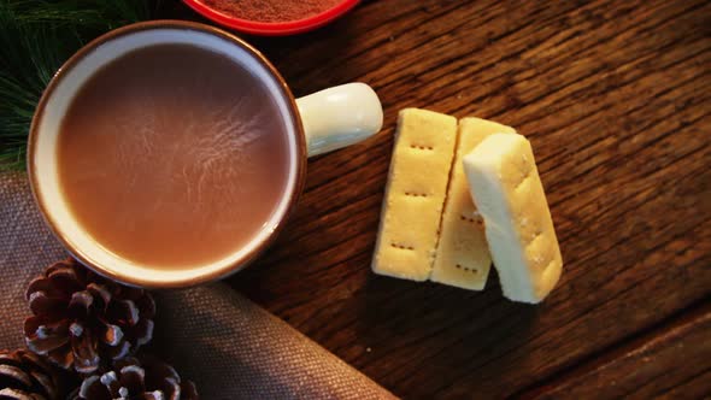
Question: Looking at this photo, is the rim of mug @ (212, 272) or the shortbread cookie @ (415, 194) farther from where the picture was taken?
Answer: shortbread cookie

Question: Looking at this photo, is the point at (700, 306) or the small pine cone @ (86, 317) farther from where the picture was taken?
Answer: point at (700, 306)

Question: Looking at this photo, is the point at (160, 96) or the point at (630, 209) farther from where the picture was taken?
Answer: point at (630, 209)

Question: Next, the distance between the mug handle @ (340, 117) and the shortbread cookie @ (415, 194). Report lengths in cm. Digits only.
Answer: 8.2

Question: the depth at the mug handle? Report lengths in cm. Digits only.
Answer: 40.3

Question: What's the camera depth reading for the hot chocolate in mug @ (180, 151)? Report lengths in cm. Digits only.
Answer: 40.4

